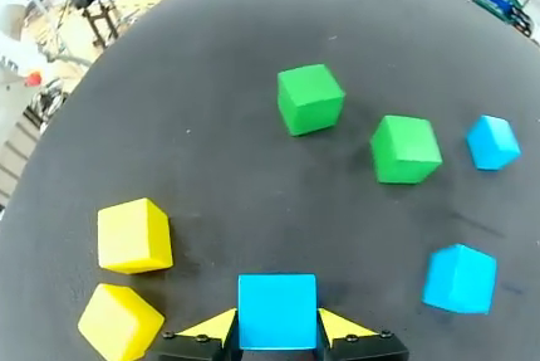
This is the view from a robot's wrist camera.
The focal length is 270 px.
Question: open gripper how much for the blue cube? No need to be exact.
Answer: 31 mm.

